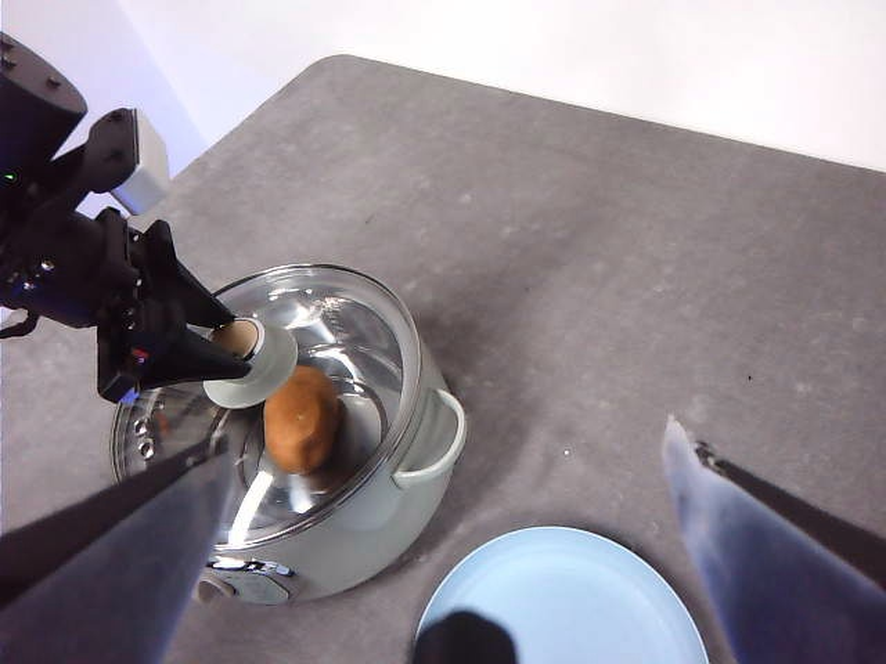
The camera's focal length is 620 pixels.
the orange-brown potato at (302, 419) left/right of gripper:
Left
end effector to the orange-brown potato at (302, 419) axial:
31 centimeters
